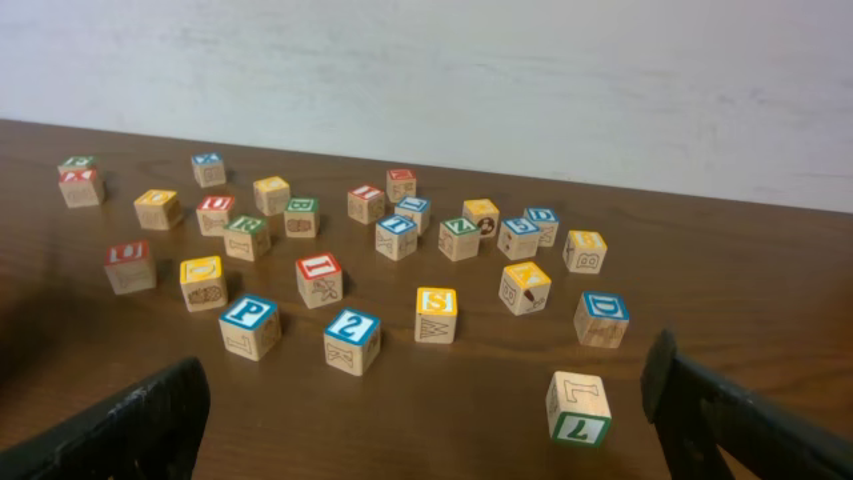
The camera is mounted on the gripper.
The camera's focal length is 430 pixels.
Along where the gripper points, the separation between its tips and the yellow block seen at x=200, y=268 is 226 mm.
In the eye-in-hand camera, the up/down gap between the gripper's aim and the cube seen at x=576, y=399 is 125 mm down.
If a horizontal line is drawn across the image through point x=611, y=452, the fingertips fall above it.
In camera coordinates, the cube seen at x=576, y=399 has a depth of 259 mm.
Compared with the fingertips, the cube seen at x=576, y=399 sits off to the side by 92 mm to the right.
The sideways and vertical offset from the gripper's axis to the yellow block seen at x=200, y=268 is 177 mm to the left and 92 mm down.
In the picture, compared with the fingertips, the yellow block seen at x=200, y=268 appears higher.
